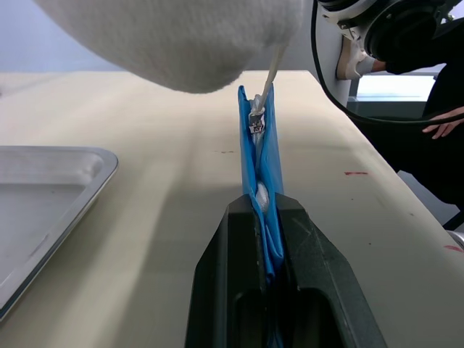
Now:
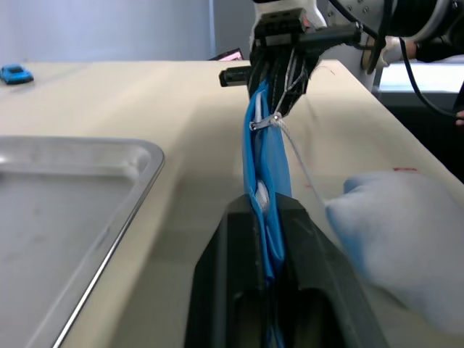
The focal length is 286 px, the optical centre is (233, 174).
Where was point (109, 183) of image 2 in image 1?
[60, 191]
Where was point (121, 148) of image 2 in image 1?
[75, 156]
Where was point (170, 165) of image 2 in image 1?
[126, 173]
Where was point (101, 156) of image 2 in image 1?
[54, 164]
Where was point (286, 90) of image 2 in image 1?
moved
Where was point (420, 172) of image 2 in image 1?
[370, 176]
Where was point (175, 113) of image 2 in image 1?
[139, 123]
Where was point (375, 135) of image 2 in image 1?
[332, 143]
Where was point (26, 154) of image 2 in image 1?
out of view
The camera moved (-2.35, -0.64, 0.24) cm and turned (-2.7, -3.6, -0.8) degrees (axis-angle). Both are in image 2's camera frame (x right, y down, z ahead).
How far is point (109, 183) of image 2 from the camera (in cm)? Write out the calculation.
Match in image 1: (60, 191)
Lens distortion: small
Corrected for the turn = (60, 191) rotated by (2.7, 3.6, 0.8) degrees = (84, 175)
Disparity in x = 84 - 109 = -25 px
Pixels from centre = 84 - 233 = -149 px
Depth = (focal length * move right - pixels from centre * move ahead) / disparity = (286 * (-2.35) - (-149) * 0.24) / (-25) = (-672.1 - (-35.76)) / (-25) = -636.34 / (-25) = 25.5 cm
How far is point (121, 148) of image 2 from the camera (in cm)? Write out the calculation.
Match in image 1: (75, 156)
Lens distortion: small
Corrected for the turn = (75, 156) rotated by (2.7, 3.6, 0.8) degrees = (97, 141)
Disparity in x = 97 - 121 = -24 px
Pixels from centre = 97 - 233 = -136 px
Depth = (focal length * move right - pixels from centre * move ahead) / disparity = (286 * (-2.35) - (-136) * 0.24) / (-24) = (-672.1 - (-32.64)) / (-24) = -639.46 / (-24) = 26.6 cm
